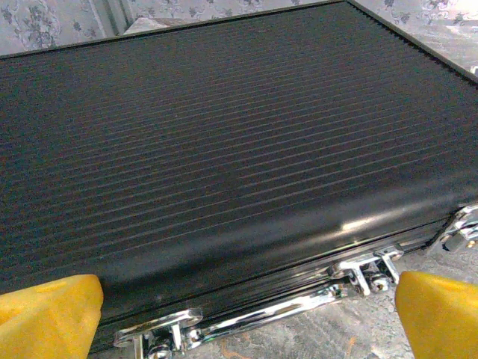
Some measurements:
For the fingertips to be even with the black ribbed case at (224, 134), the arm must advance 0.064 m.
In the wrist view, the vertical jog that puts the tool tip in line with the black ribbed case at (224, 134) is 0.031 m up.
With respect to the gripper tips, the lateral displacement of the black ribbed case at (224, 134) is 0.011 m left.
